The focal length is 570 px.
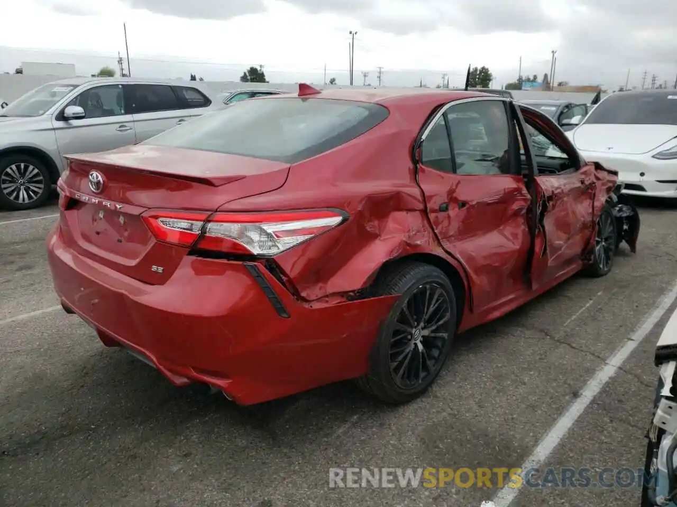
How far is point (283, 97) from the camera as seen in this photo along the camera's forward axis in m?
3.54

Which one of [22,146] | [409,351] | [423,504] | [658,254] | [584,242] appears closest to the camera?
[423,504]

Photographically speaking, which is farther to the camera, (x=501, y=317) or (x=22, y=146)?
(x=22, y=146)

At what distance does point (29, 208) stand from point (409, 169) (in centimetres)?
688

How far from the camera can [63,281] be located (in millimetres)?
2891

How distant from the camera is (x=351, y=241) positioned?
8.20ft

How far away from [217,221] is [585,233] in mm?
3371

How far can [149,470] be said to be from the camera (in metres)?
2.47

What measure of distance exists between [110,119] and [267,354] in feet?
23.9

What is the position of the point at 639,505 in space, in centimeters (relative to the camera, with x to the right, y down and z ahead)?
(123, 104, 232)

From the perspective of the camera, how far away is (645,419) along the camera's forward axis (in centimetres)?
290

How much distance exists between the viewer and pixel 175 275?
2.31 metres

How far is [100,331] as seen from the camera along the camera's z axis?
2670 mm

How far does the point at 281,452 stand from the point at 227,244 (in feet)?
3.44

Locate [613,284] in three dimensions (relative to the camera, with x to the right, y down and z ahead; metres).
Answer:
(2.41, 0.28, 4.95)

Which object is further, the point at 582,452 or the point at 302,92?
the point at 302,92

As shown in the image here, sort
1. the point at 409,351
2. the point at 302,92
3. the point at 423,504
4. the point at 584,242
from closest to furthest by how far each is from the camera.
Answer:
the point at 423,504 < the point at 409,351 < the point at 302,92 < the point at 584,242

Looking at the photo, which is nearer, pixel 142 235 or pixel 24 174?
pixel 142 235

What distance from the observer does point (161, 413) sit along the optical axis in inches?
114

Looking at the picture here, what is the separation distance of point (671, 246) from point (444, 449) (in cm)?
490

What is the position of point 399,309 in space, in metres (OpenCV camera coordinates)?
(0.29, 0.27, 2.71)

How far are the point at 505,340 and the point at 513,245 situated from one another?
697 millimetres

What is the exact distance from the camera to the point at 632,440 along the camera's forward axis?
8.91 feet
